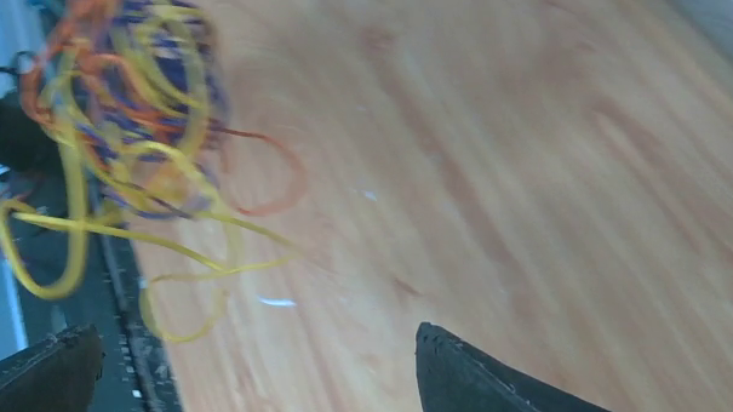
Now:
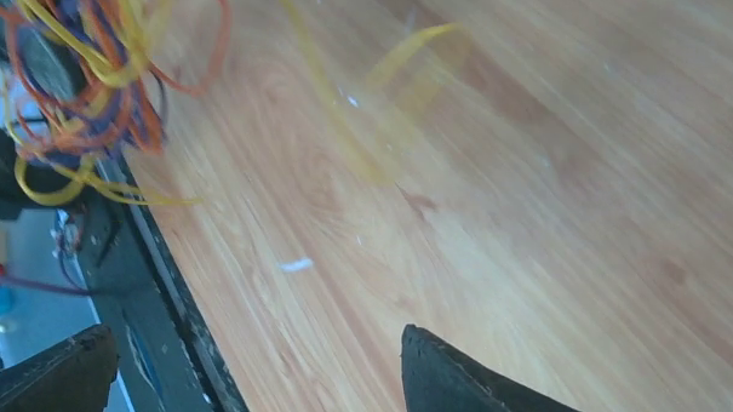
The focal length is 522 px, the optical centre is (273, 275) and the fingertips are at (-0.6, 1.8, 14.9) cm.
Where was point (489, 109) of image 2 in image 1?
[474, 242]
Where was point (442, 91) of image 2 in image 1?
[444, 217]
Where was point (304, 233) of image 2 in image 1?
[293, 279]
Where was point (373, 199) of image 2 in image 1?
[366, 272]
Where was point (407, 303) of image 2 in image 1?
[373, 359]
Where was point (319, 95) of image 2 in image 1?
[340, 177]
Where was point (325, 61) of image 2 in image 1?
[352, 154]
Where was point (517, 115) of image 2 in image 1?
[492, 253]
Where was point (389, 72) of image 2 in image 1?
[406, 186]
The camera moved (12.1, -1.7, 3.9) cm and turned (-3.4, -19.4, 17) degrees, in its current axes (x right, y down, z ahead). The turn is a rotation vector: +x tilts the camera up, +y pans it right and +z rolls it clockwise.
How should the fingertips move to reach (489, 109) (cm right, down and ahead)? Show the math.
Same point in image 1: (474, 242)
Lens distortion: small
Corrected for the turn = (474, 242) rotated by (3.4, 19.4, -17) degrees = (688, 99)
Parallax in x = 688 - 489 = 199 px
Pixels from centre = 688 - 273 = 415 px
Depth = (focal length * move right - pixels from centre * move ahead) / parallax = (522 * 12.1 - 415 * 3.9) / 199 = (6316.2 - 1618.5) / 199 = 4697.7 / 199 = 23.6 cm
Right of the camera ≈ 9.9 cm
Down from the camera ≈ -7.6 cm
From the fingertips = (right, down, depth) - fingertips = (9.9, -7.6, 23.6) - (-0.6, 1.8, 14.9) = (10.5, -9.4, 8.7) cm
Would the fingertips close on that exact spot? no
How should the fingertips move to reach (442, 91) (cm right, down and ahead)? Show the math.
Same point in image 1: (444, 217)
Lens distortion: small
Corrected for the turn = (444, 217) rotated by (3.4, 19.4, -17) degrees = (638, 84)
Parallax in x = 638 - 442 = 196 px
Pixels from centre = 638 - 273 = 365 px
Depth = (focal length * move right - pixels from centre * move ahead) / parallax = (522 * 12.1 - 365 * 3.9) / 196 = (6316.2 - 1423.5) / 196 = 4892.7 / 196 = 25.0 cm
Right of the camera = (x - centre x) * depth / focal length = (442 - 273) * 25.0 / 522 = 8.1 cm
Down from the camera = (y - centre y) * depth / focal length = (91 - 275) * 25.0 / 522 = -8.8 cm
From the fingertips = (right, down, depth) - fingertips = (8.1, -8.8, 25.0) - (-0.6, 1.8, 14.9) = (8.7, -10.6, 10.1) cm
Would the fingertips close on that exact spot? no
